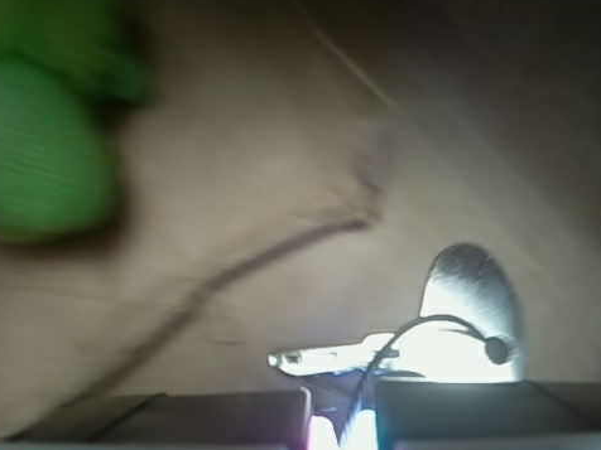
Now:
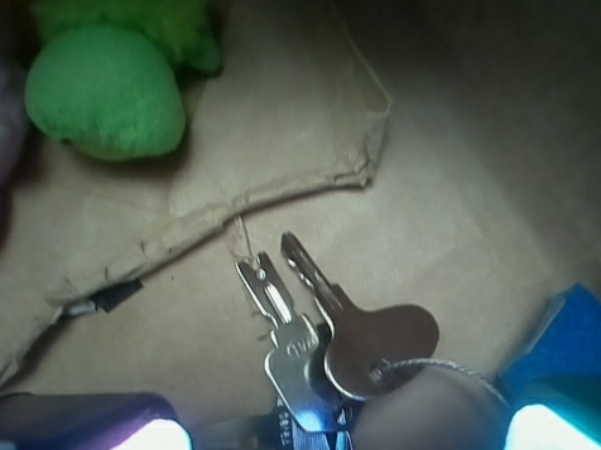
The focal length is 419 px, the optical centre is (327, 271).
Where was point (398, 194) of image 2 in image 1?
[414, 225]
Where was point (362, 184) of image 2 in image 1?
[368, 220]
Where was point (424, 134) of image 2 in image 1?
[436, 139]
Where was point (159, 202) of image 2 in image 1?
[102, 284]
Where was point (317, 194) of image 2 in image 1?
[308, 242]
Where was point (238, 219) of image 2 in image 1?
[209, 293]
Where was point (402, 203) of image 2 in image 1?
[421, 236]
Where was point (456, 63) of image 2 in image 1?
[462, 40]
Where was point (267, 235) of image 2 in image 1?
[248, 305]
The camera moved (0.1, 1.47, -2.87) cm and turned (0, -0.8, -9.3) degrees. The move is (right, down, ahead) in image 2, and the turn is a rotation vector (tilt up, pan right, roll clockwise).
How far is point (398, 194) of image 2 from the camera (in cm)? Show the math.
Same point in image 1: (414, 225)
Lens distortion: small
With the camera's turn undone = (414, 225) rotated by (0, 0.8, 9.3) degrees = (426, 240)
Disparity in y = 240 - 194 = 46 px
Pixels from centre = 240 - 271 = -31 px
Depth = (focal length * move down - pixels from centre * move ahead) / disparity = (419 * 1.47 - (-31) * (-2.87)) / 46 = (615.93 - 88.97) / 46 = 526.96 / 46 = 11.5 cm
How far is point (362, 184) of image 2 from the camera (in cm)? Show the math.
Same point in image 1: (368, 220)
Lens distortion: small
With the camera's turn undone = (368, 220) rotated by (0, 0.8, 9.3) degrees = (382, 228)
Disparity in y = 228 - 184 = 44 px
Pixels from centre = 228 - 271 = -43 px
Depth = (focal length * move down - pixels from centre * move ahead) / disparity = (419 * 1.47 - (-43) * (-2.87)) / 44 = (615.93 - 123.41) / 44 = 492.52 / 44 = 11.2 cm
